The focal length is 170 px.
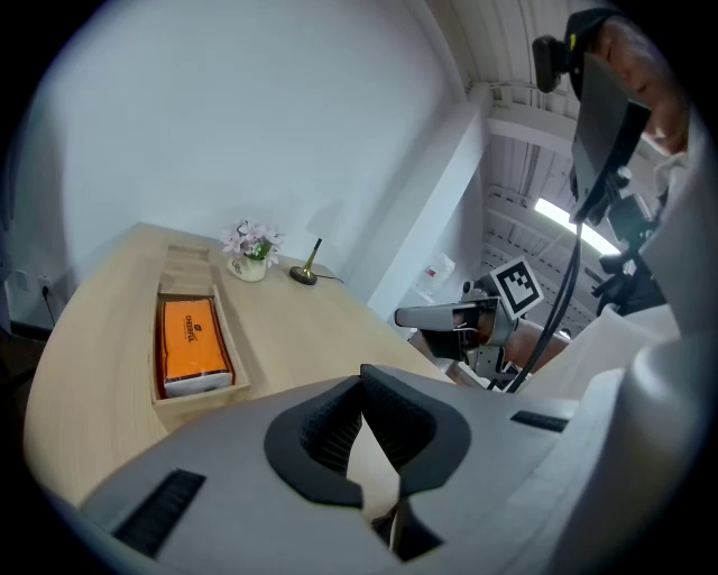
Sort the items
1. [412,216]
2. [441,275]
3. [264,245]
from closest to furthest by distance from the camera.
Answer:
[264,245] < [412,216] < [441,275]

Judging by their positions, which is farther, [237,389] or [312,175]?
[312,175]

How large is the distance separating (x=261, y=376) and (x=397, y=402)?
284 mm

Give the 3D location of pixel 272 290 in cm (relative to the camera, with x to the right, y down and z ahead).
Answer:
(-28.9, 1.6, 51.0)

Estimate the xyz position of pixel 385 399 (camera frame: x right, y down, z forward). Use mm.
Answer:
(13, 62, 82)

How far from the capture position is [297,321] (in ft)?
1.475

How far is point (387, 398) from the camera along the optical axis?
0.080 metres

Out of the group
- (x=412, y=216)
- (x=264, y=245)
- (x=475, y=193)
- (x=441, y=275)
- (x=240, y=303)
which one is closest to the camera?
(x=240, y=303)

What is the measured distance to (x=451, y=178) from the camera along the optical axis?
104.6cm

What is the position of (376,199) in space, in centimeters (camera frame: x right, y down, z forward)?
(10.0, -57.7, 105.7)

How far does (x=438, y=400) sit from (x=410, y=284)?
1433 millimetres

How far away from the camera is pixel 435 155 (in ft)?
3.288

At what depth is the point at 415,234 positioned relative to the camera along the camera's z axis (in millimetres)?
1134

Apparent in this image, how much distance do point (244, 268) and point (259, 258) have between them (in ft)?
0.187

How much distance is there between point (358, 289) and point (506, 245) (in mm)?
4178

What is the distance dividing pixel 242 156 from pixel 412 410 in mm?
855

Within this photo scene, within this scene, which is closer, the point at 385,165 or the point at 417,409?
the point at 417,409

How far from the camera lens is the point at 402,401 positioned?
0.071 meters

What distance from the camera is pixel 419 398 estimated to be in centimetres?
6.8

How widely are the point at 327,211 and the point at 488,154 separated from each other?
261.5cm

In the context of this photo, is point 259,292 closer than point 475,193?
Yes

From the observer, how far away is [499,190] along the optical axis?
1999mm

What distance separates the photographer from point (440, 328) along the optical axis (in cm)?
18.1
